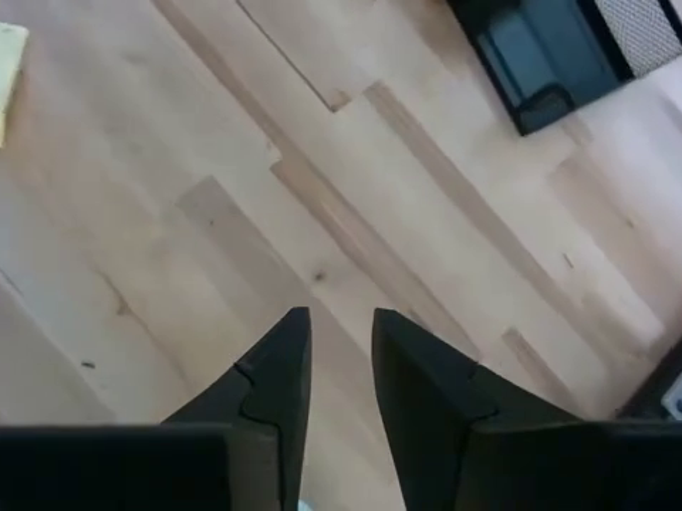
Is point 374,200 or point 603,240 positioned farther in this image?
point 603,240

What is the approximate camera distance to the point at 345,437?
0.283 m

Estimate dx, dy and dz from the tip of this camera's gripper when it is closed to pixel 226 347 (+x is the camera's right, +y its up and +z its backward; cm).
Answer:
(-7.1, -3.6, -16.3)

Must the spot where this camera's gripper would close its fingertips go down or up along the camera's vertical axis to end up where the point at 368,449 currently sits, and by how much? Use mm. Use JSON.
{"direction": "down", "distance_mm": 101}

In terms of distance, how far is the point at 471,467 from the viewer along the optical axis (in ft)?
0.210

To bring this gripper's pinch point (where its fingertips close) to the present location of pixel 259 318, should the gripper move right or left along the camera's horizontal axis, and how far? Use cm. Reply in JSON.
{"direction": "left", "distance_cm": 5.2}

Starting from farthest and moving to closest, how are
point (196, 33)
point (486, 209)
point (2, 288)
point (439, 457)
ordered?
point (486, 209) > point (196, 33) > point (2, 288) > point (439, 457)

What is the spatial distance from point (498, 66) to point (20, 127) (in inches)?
12.36

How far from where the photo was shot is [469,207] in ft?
1.049

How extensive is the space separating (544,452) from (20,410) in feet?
0.938

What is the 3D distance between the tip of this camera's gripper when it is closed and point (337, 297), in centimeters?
18.2

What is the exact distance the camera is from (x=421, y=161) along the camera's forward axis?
31.5 centimetres

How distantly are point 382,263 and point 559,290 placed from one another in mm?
128

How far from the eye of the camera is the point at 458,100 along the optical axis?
0.327 m

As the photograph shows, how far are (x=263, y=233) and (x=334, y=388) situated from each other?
10.5 cm

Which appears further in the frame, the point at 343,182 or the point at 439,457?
the point at 343,182

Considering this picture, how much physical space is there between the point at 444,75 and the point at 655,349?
0.803ft

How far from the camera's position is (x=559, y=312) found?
0.327 m

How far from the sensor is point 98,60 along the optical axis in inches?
10.74

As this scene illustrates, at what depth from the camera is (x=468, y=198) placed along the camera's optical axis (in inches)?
12.61

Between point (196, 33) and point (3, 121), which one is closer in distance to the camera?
point (3, 121)

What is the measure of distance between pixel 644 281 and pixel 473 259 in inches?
5.24

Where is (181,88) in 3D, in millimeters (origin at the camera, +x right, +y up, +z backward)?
(-100, 105, -283)

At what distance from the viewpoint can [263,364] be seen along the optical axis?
0.247 feet

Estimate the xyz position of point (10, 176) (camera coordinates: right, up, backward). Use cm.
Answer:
(-19.2, 4.6, -25.4)

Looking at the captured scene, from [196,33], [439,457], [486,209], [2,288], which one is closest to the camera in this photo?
[439,457]

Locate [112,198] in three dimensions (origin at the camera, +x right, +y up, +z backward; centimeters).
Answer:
(-13.6, 3.4, -26.6)
